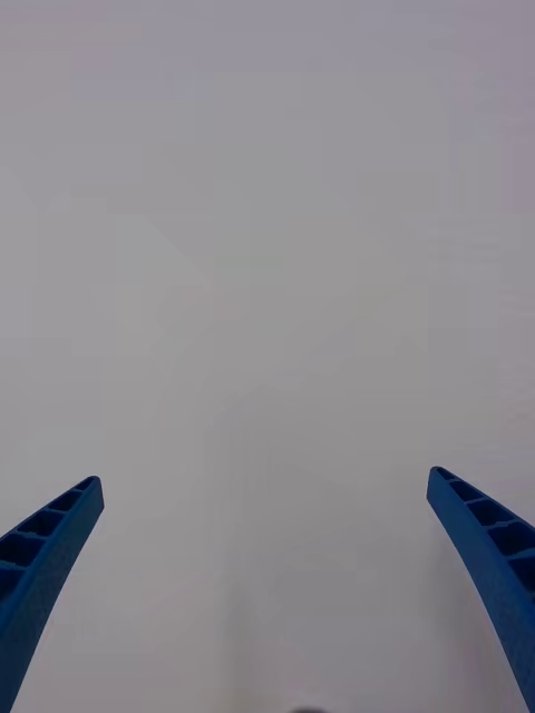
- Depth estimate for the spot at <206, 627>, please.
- 24.0 centimetres
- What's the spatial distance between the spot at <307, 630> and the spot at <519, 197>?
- 24.6 centimetres
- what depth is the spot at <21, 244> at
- 29.6 centimetres
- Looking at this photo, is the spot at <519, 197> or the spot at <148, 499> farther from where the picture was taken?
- The spot at <148, 499>
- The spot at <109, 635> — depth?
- 26.0 centimetres
